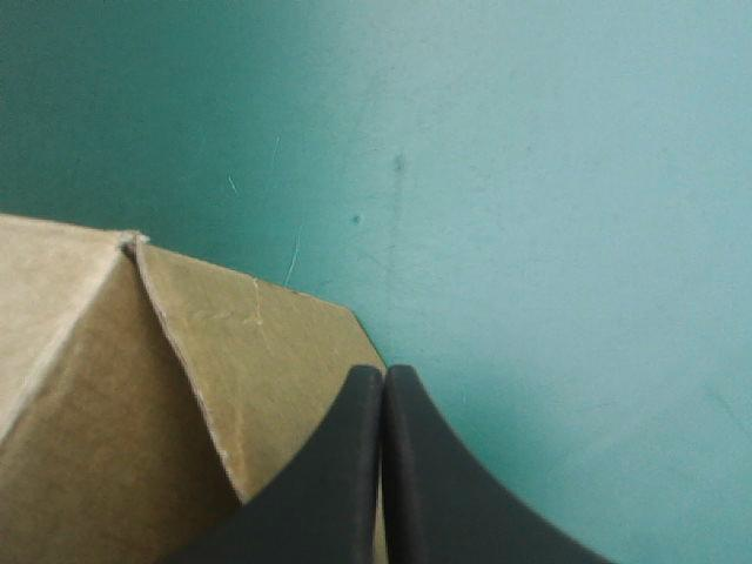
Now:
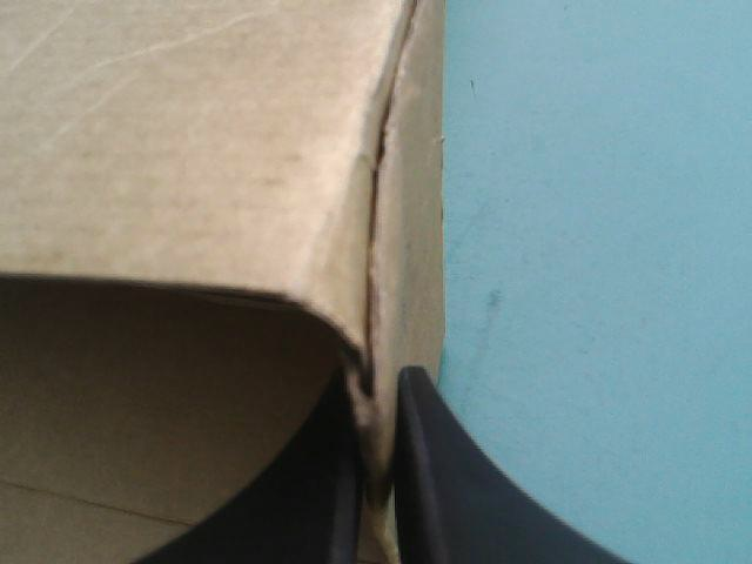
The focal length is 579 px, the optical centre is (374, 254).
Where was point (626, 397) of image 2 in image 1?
[523, 218]
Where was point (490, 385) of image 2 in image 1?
[410, 239]
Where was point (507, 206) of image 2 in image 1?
[395, 69]
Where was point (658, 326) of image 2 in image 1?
[543, 148]
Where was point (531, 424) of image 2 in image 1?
[449, 262]
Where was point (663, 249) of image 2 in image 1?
[540, 75]
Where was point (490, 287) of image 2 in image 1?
[394, 152]
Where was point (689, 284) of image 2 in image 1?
[566, 103]
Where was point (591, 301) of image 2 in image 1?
[484, 141]
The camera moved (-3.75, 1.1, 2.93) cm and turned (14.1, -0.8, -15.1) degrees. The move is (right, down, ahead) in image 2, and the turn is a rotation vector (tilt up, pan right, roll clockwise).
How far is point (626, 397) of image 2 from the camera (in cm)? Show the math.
In image 1: (523, 218)
Lens distortion: small
With the camera's turn undone = (523, 218) rotated by (-14.1, 0.8, 15.1) degrees = (520, 403)
Disparity in x = 520 - 626 = -106 px
Pixels from centre = 520 - 374 = 146 px
Depth = (focal length · move right - pixels from centre · move ahead) / disparity = (579 · (-3.75) - 146 · 2.93) / (-106) = (-2171.25 - 427.78) / (-106) = -2599.03 / (-106) = 24.5 cm
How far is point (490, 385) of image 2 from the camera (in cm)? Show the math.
In image 1: (410, 239)
Lens distortion: small
With the camera's turn undone = (410, 239) rotated by (-14.1, 0.8, 15.1) degrees = (403, 393)
Disparity in x = 403 - 490 = -87 px
Pixels from centre = 403 - 374 = 29 px
Depth = (focal length · move right - pixels from centre · move ahead) / disparity = (579 · (-3.75) - 29 · 2.93) / (-87) = (-2171.25 - 84.97) / (-87) = -2256.22 / (-87) = 25.9 cm
